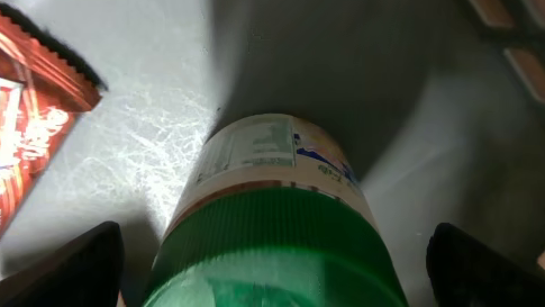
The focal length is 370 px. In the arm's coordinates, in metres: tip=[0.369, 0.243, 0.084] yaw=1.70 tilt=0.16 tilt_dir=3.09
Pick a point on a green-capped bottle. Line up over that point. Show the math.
Green-capped bottle: at (271, 164)
Going straight down, the gripper lands at: (270, 243)
Gap right in the image ≈ 0.001 m
Gap up in the image ≈ 0.017 m
Image right, in the arm's axes = (cos(yaw), sin(yaw)) = (cos(1.70), sin(1.70)) = (-0.129, 0.992)
Image up, in the arm's axes = (-sin(yaw), cos(yaw)) = (-0.992, -0.129)
Move = gap right * image right + gap up * image up = 0.001 * (-0.129, 0.992) + 0.017 * (-0.992, -0.129) = (-0.017, -0.001) m
Goal = tip + move = (0.369, 0.243) + (-0.017, -0.001) = (0.352, 0.242) m
Length of the move = sqrt((-0.017)^2 + (-0.001)^2) = 0.017 m
Already lined up (within 0.02 m)? 0.017 < 0.02, so yes
